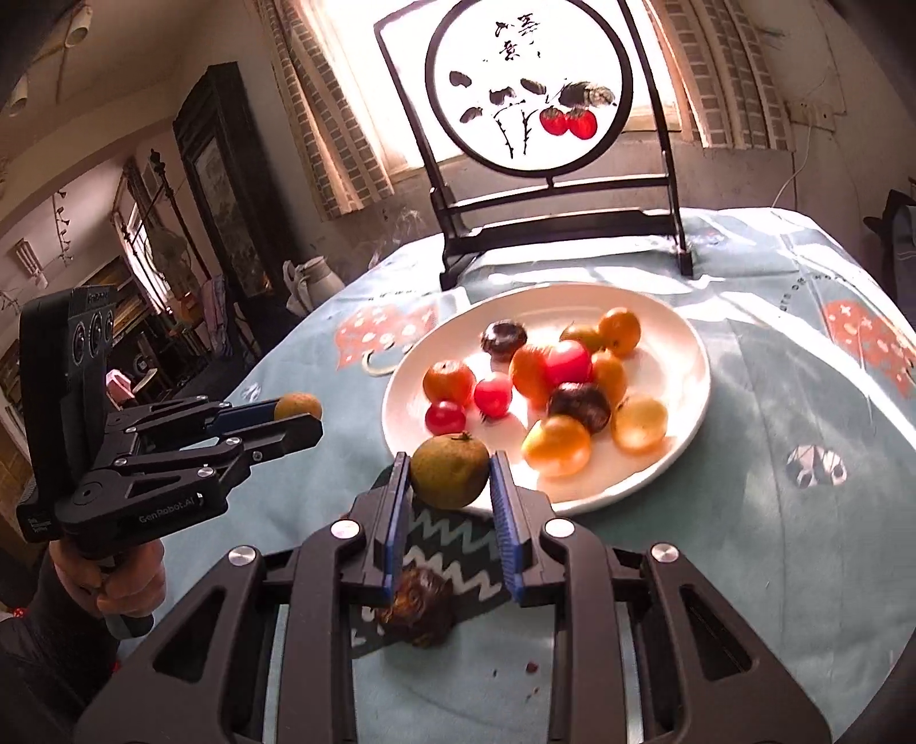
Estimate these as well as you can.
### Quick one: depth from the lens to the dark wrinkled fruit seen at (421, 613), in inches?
roughly 5.9 inches

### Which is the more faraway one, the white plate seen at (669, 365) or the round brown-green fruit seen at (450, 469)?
the white plate

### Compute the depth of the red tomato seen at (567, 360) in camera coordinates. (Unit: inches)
roughly 8.6 inches

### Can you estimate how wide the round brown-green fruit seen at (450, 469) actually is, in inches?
roughly 1.0 inches

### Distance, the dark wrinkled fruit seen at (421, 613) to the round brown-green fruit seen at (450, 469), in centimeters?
roughly 10.3 centimeters

